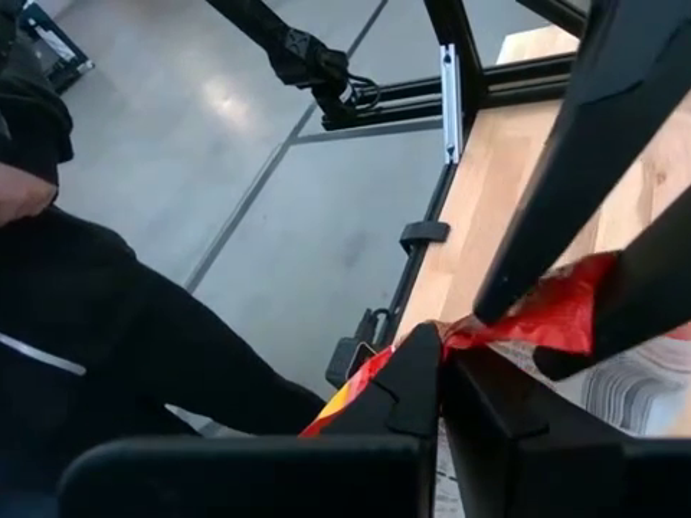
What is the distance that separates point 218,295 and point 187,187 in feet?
3.627

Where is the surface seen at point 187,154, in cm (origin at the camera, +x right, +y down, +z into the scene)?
(-109.2, -73.0, 337.3)

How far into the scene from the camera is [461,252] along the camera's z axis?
51.6 cm

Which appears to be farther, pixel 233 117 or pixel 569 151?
pixel 233 117

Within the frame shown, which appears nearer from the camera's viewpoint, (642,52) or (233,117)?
(642,52)

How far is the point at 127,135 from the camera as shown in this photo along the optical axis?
4.161 m

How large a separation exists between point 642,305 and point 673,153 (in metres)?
0.502

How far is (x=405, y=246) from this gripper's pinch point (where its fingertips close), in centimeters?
47.1

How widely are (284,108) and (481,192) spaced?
9.067 feet

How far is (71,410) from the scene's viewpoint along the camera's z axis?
0.656 metres

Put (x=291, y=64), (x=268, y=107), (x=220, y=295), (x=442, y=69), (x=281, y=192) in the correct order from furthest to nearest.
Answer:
(x=268, y=107), (x=281, y=192), (x=220, y=295), (x=291, y=64), (x=442, y=69)

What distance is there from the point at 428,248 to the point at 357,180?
5.819ft

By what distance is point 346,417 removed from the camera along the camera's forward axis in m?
0.062

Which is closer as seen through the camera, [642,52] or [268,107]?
[642,52]

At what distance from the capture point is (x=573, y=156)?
6.6cm

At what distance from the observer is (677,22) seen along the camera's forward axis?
2.28 inches

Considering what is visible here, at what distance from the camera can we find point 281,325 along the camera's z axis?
192.9cm

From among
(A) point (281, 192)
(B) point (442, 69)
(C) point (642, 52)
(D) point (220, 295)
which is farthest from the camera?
(A) point (281, 192)

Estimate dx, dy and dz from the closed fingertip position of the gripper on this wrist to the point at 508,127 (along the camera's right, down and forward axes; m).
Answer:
(0.197, -0.195, 0.496)

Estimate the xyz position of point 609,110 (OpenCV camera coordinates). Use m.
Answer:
(0.038, -0.022, 0.063)

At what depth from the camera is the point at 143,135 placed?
157.22 inches

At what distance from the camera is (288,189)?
251.4 centimetres

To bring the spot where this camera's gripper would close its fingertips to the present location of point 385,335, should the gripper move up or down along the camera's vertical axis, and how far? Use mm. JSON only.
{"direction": "down", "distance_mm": 63}

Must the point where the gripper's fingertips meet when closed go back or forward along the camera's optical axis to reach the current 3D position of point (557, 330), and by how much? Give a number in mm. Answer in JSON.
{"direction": "back", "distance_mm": 32}

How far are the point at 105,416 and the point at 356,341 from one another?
1.487 feet

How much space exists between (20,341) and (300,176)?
2013 millimetres

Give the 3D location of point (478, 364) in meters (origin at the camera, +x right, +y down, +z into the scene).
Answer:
(0.023, 0.018, 0.078)
